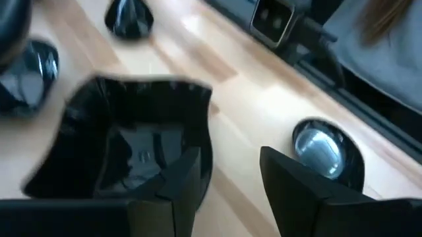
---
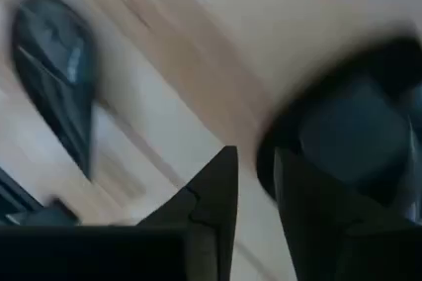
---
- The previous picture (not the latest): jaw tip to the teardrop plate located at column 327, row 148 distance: 3.4 inches
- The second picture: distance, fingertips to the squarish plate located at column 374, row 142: 2.5 inches
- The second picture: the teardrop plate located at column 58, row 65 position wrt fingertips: 3.7 inches left, 0.7 inches up and 2.4 inches forward
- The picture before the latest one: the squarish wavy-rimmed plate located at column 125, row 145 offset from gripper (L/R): 2.8 inches left
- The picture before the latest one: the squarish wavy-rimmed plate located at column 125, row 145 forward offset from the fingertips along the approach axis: 1.5 inches
